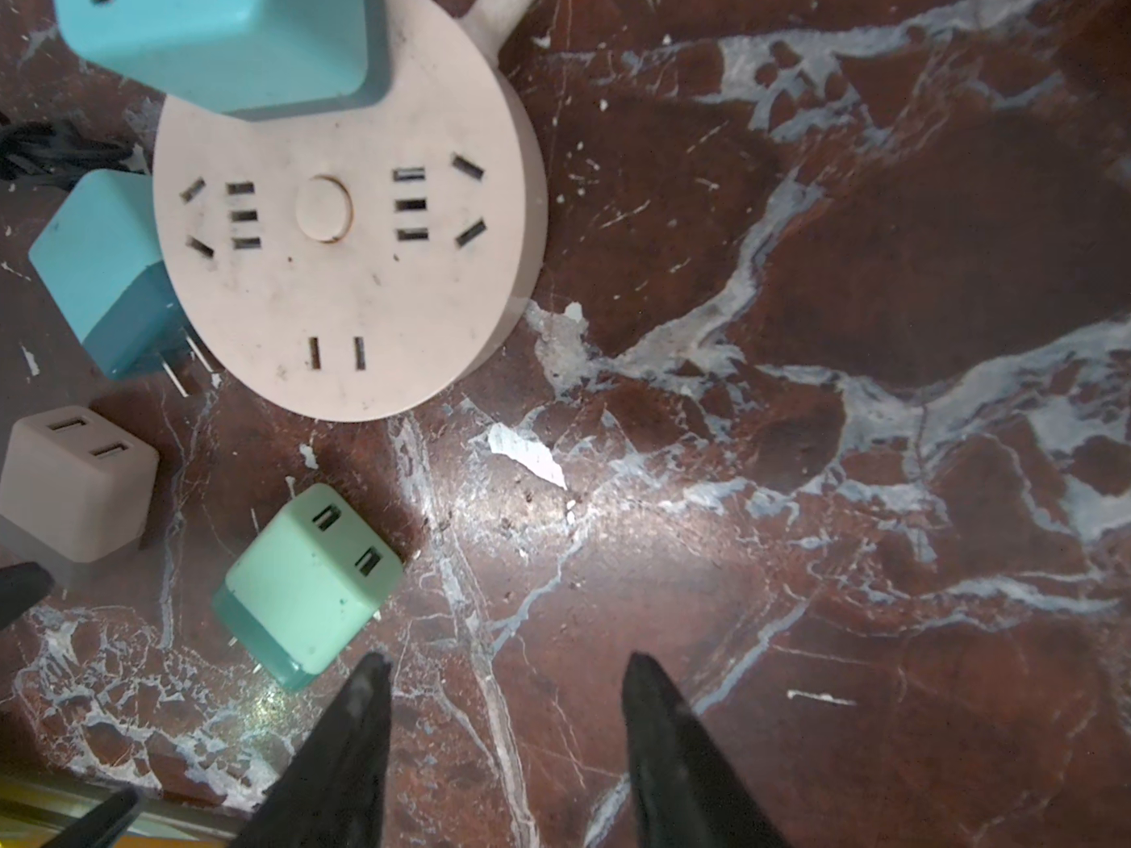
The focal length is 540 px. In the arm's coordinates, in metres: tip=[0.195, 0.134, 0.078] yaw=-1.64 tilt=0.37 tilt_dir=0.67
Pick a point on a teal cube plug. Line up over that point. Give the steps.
Teal cube plug: at (307, 583)
Where the gripper would land: (567, 501)
Offset right in the image ≈ -0.072 m
Offset up in the image ≈ -0.021 m
Image right, in the arm's axes = (cos(yaw), sin(yaw)) = (cos(-1.64), sin(-1.64)) = (-0.069, -0.998)
Image up, in the arm's axes = (-sin(yaw), cos(yaw)) = (0.998, -0.069)
Move = offset right × image right + offset up × image up = -0.072 × (-0.069, -0.998) + (-0.021) × (0.998, -0.069) = (-0.016, 0.073) m
Goal = tip + move = (0.195, 0.134) + (-0.016, 0.073) = (0.179, 0.207) m
Distance to move = √((-0.016)² + 0.073²) = 0.075 m
Lined up to begin with (within 0.02 m)? 0.075 ≥ 0.02, so no
